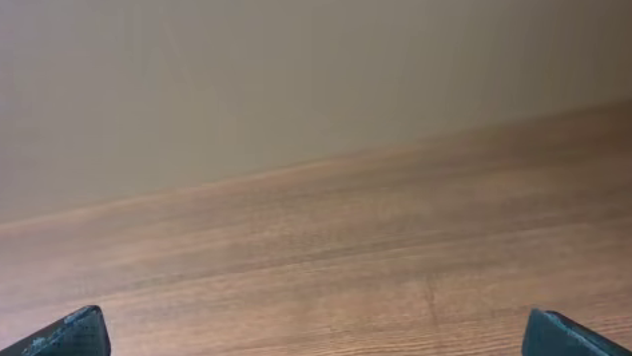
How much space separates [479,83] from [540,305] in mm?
349

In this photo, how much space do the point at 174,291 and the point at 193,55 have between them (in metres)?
0.301

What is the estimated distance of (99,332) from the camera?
0.092 meters

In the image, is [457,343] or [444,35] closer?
[457,343]

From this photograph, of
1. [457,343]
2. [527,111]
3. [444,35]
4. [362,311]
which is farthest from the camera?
[527,111]

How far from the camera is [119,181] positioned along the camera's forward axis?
65.2 cm

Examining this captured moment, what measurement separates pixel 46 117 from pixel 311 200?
0.391 meters

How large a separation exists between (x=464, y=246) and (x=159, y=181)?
45.3 cm

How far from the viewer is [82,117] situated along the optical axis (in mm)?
603

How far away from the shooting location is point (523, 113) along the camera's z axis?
60.2 cm

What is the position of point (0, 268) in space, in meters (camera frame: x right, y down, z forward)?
(-0.397, 0.114, 0.553)

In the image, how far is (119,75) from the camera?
0.575 m

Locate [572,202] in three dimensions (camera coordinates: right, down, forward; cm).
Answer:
(25.2, 2.4, 41.7)

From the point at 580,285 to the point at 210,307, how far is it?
0.310m

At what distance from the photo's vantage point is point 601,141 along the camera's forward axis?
50.8cm

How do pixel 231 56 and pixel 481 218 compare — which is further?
pixel 231 56

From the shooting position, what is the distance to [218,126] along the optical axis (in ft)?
2.005

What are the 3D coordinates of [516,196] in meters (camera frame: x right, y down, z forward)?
(0.211, 0.019, 0.450)

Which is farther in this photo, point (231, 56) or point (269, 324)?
point (231, 56)

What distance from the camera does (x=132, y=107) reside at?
597 millimetres

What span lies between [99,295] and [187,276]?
9.5 cm

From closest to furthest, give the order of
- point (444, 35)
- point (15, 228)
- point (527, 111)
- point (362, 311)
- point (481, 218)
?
point (362, 311) < point (481, 218) < point (444, 35) < point (527, 111) < point (15, 228)

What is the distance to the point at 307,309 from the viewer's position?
370 millimetres
